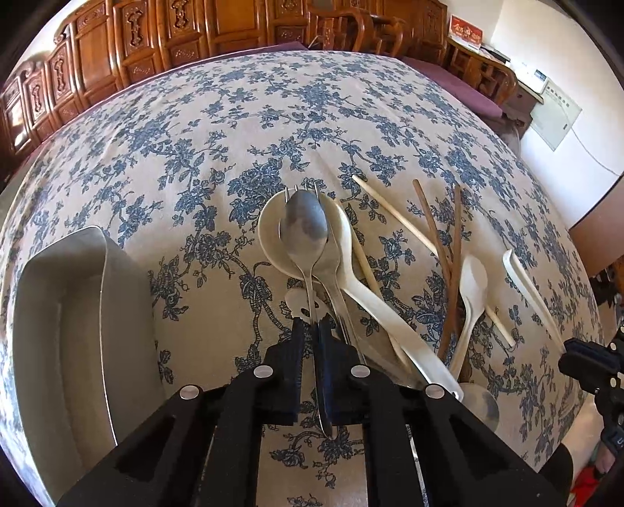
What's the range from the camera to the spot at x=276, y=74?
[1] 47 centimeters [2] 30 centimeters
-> 2
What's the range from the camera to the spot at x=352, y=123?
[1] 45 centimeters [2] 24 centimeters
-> 2
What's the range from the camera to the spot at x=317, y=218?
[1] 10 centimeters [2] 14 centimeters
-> 2
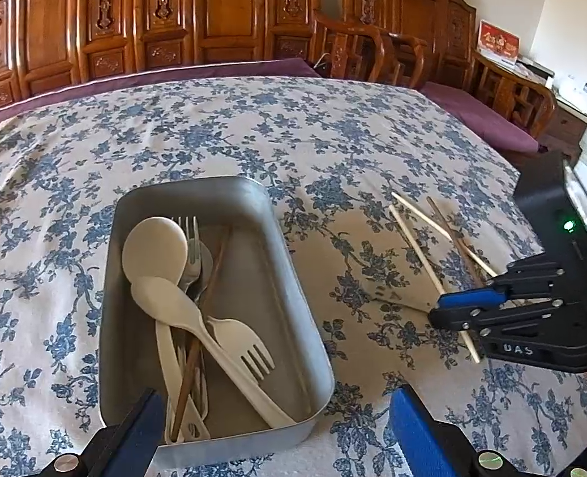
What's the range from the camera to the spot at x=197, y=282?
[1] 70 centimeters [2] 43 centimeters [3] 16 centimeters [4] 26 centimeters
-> 4
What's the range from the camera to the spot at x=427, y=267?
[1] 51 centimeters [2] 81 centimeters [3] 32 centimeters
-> 3
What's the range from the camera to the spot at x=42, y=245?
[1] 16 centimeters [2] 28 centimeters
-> 2
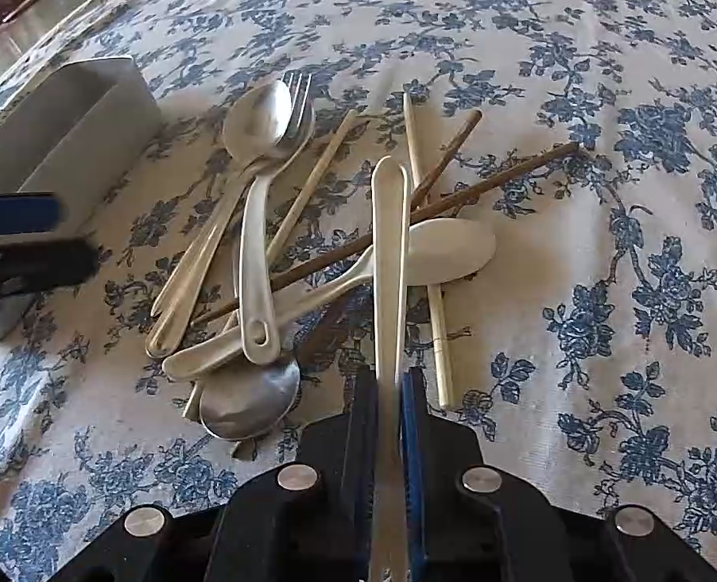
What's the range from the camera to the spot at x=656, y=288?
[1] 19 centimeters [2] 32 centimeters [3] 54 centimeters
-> 1
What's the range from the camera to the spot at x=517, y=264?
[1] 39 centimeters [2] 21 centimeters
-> 2
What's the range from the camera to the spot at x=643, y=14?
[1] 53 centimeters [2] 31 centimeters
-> 2
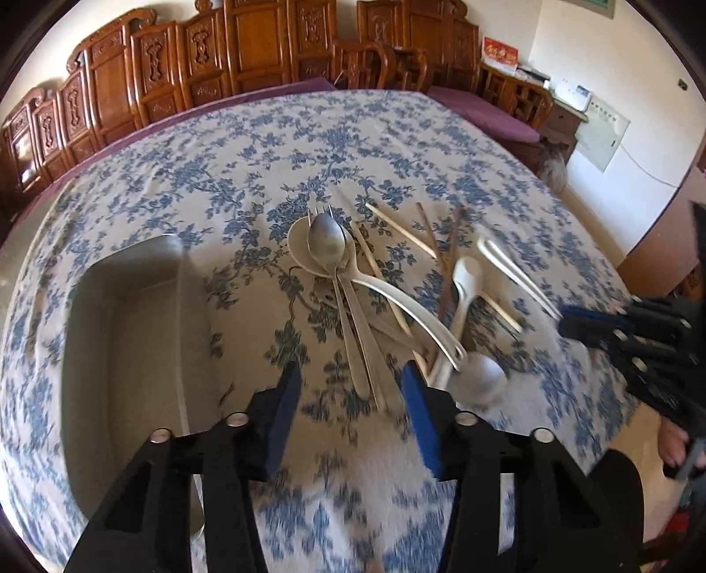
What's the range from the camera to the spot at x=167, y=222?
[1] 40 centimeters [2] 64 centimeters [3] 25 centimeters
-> 3
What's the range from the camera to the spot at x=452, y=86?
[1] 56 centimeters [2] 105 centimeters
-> 2
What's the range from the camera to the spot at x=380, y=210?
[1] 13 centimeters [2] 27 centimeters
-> 2
